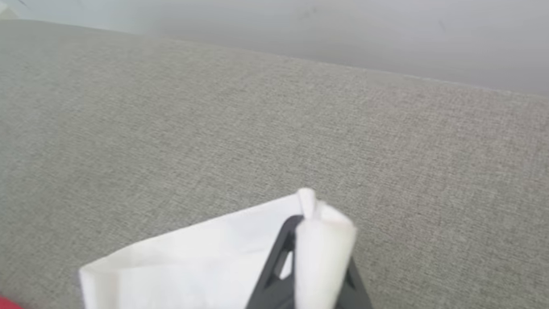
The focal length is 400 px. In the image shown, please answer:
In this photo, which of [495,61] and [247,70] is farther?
[495,61]

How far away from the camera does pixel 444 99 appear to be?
233 mm

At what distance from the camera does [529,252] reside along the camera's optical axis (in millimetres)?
167

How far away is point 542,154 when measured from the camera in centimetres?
19.4

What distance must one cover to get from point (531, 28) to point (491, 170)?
31.7 cm

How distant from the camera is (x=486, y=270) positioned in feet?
0.548

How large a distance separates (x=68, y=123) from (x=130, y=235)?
0.129m

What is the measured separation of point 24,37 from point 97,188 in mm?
267

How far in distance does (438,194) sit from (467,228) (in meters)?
0.023

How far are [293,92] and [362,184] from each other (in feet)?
0.296

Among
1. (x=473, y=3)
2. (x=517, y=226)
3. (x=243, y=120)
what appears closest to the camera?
(x=517, y=226)

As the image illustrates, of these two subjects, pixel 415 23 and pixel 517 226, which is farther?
pixel 415 23

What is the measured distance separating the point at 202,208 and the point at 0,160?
18.5 centimetres

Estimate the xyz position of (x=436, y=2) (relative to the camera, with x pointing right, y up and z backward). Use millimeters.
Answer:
(192, 179, -454)

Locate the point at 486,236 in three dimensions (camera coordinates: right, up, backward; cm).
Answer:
(10.1, -4.0, -17.6)

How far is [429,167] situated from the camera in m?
0.207

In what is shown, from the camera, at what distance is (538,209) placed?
178 millimetres

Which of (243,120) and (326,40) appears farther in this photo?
(326,40)

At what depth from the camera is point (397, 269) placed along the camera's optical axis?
0.585ft

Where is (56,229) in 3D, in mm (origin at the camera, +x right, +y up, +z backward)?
(-133, -47, -253)

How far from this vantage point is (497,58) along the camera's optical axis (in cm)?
47.2

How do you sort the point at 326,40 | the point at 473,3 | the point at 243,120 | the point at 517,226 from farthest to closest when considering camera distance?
the point at 326,40 > the point at 473,3 > the point at 243,120 > the point at 517,226

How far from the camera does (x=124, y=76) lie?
1.097ft
